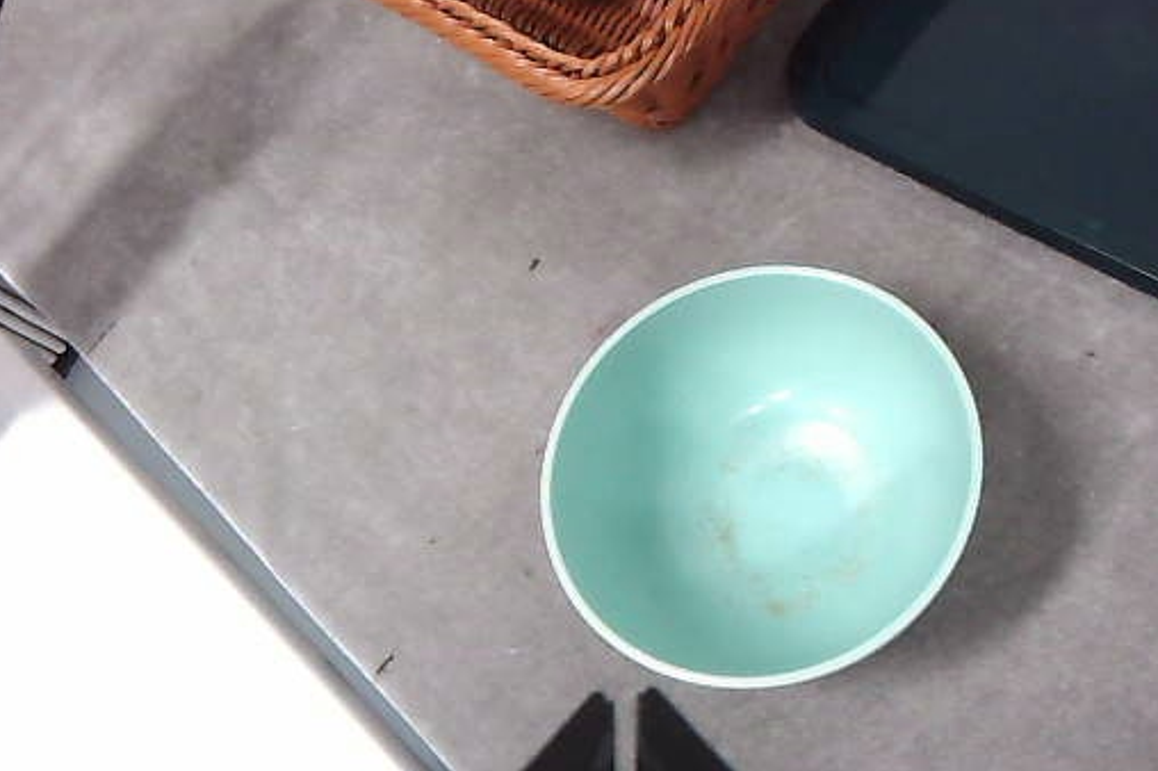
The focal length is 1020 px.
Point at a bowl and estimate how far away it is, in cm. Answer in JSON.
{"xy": [762, 468], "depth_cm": 33.4}
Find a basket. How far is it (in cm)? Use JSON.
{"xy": [639, 53], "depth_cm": 32.9}
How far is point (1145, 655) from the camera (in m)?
0.278
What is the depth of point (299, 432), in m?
0.407
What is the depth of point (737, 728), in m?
0.311
